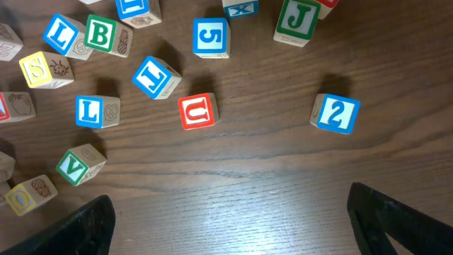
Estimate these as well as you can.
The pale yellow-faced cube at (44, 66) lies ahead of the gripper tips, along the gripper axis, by 15.9 centimeters.
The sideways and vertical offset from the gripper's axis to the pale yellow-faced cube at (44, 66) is 18.1 centimeters left and 3.1 centimeters up.
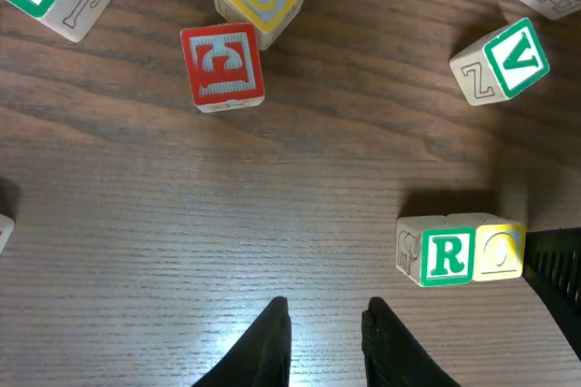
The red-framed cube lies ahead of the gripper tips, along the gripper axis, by 7.9 centimeters.
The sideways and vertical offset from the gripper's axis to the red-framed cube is 4.1 centimeters left and 6.4 centimeters up.
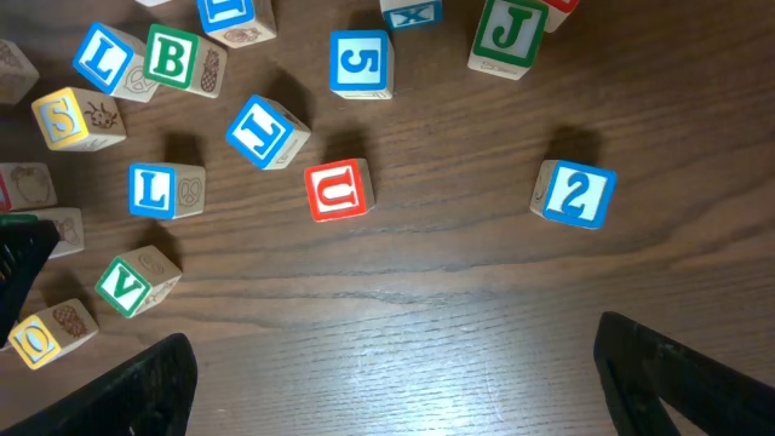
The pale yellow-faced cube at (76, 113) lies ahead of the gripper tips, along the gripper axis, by 15.9 centimeters.
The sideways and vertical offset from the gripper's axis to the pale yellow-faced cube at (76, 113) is 18.0 centimeters left and 3.2 centimeters up.
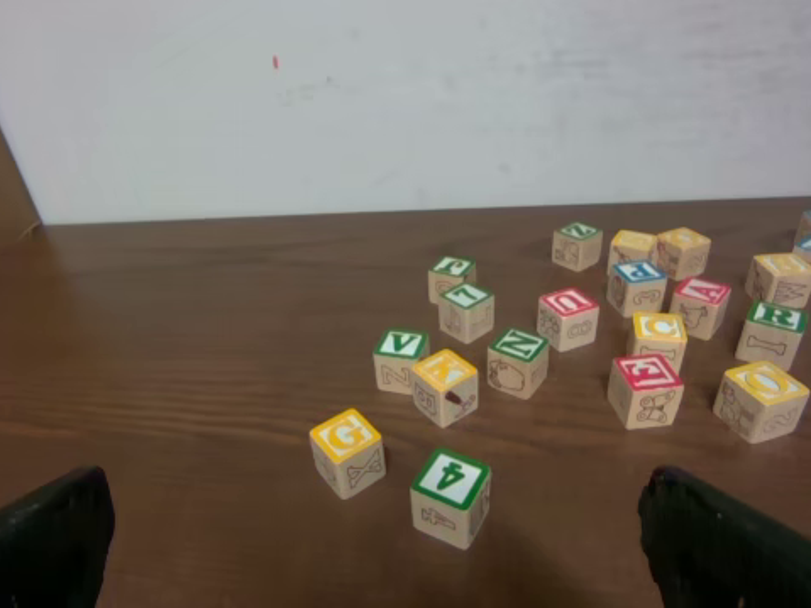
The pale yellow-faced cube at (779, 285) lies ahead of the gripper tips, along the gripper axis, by 28.4 centimeters.
